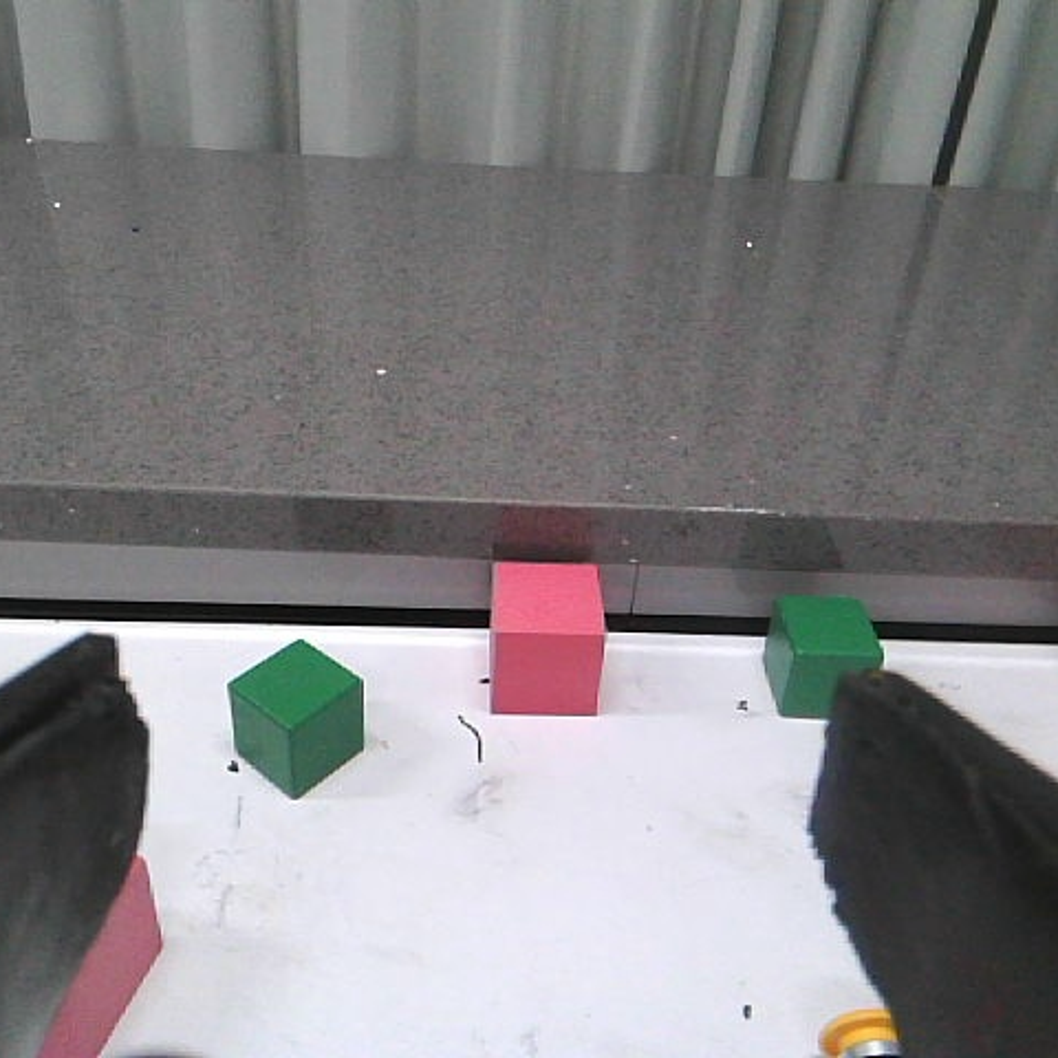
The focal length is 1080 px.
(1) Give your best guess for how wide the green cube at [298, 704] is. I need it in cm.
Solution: 6.9 cm
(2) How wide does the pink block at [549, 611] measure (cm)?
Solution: My estimate is 5.9 cm.
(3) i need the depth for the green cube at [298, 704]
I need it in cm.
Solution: Maybe 52.9 cm.
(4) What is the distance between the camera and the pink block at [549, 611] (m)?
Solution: Somewhere near 0.579 m.
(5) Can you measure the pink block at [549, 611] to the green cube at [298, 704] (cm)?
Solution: The distance is about 14.0 cm.
